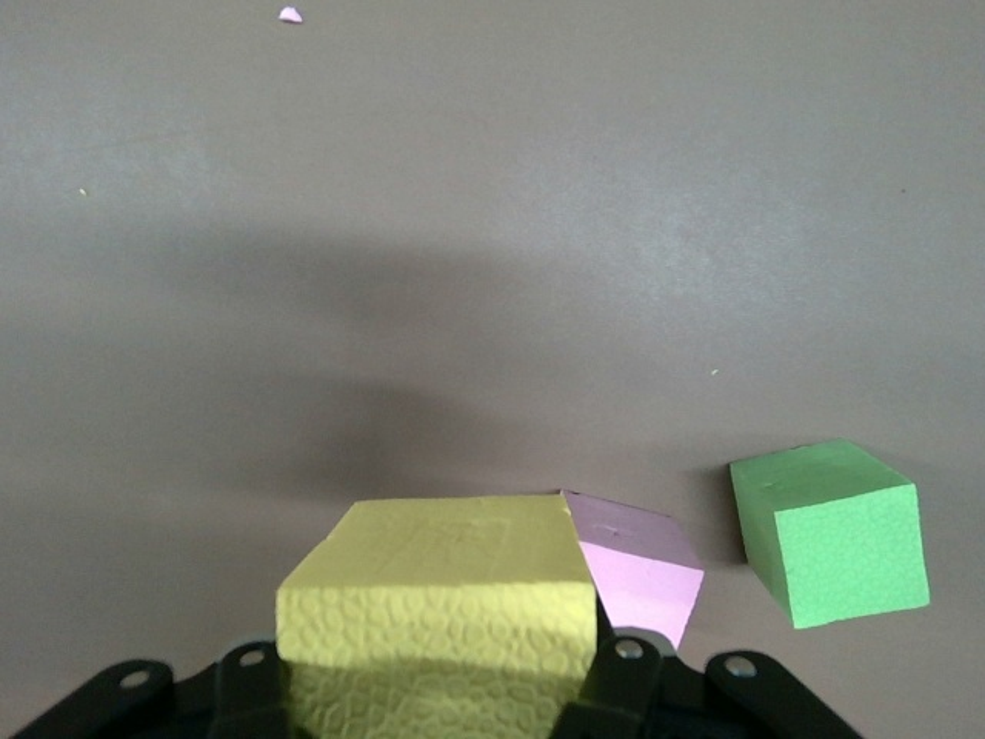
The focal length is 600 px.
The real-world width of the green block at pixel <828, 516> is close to 0.08 m.
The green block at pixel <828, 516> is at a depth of 0.26 m.
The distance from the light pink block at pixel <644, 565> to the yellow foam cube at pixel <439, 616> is 0.17 m.
